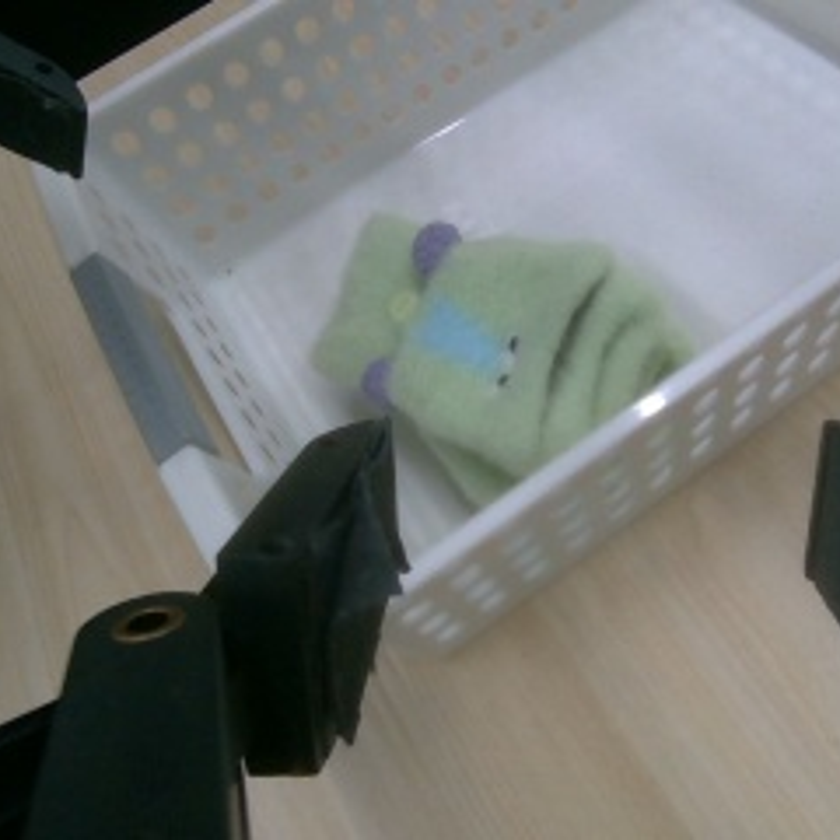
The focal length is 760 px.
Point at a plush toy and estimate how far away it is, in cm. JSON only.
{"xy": [502, 337], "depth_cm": 22.7}
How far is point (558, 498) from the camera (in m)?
0.175
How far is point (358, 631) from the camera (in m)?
0.081
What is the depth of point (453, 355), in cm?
22.9
